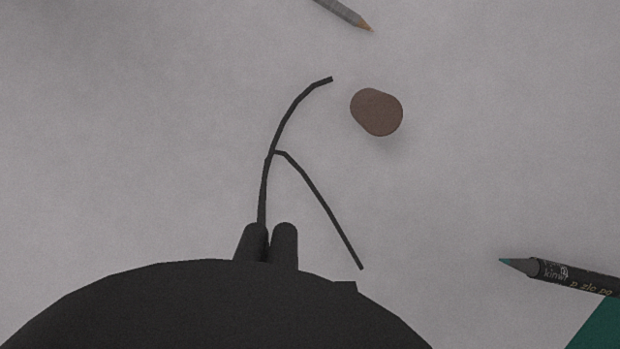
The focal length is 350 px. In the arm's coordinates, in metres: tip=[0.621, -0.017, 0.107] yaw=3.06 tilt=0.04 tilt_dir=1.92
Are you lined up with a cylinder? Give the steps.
Cylinder: at (376, 111)
Where the gripper would land: (287, 138)
Gap right in the picture: about 0.054 m
Gap up in the picture: about 0.024 m
Picture right, in the arm's axes = (cos(yaw), sin(yaw)) = (cos(3.06), sin(3.06)) = (-0.997, 0.082)
Picture up, in the arm's axes = (-sin(yaw), cos(yaw)) = (-0.082, -0.997)
Move = gap right * picture right + gap up * picture up = 0.054 * (-0.997, 0.082) + 0.024 * (-0.082, -0.997) = (-0.056, -0.019) m
Goal = tip + move = (0.621, -0.017) + (-0.056, -0.019) = (0.565, -0.036) m
Length of the move = sqrt((-0.056)^2 + (-0.019)^2) = 0.059 m
Lined up (within 0.02 m)? 0.059 >= 0.02, so no
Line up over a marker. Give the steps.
Marker: at (566, 275)
Where the gripper would land: (287, 138)
Gap right in the picture: about 0.220 m
Gap up in the picture: about -0.110 m
Picture right, in the arm's axes = (cos(yaw), sin(yaw)) = (cos(3.06), sin(3.06)) = (-0.997, 0.082)
Picture up, in the arm's axes = (-sin(yaw), cos(yaw)) = (-0.082, -0.997)
Move = gap right * picture right + gap up * picture up = 0.220 * (-0.997, 0.082) + (-0.110) * (-0.082, -0.997) = (-0.210, 0.128) m
Goal = tip + move = (0.621, -0.017) + (-0.210, 0.128) = (0.411, 0.111) m
Length of the move = sqrt((-0.210)^2 + 0.128^2) = 0.246 m
Lined up before the move (within 0.02 m)? 0.246 >= 0.02, so no
